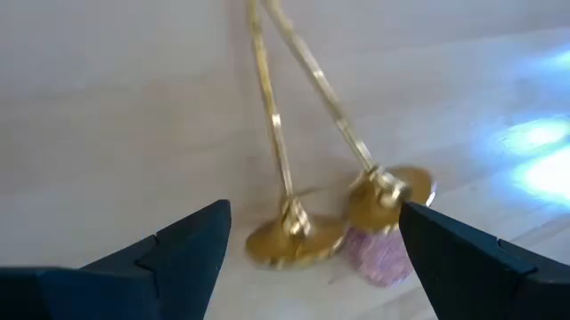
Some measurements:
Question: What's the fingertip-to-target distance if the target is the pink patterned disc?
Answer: Estimated at 4.8in.

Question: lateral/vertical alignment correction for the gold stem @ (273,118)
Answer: That's 0.8in to the left and 0.6in up.

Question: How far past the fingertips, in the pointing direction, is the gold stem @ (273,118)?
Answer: About 4.0in along the axis.

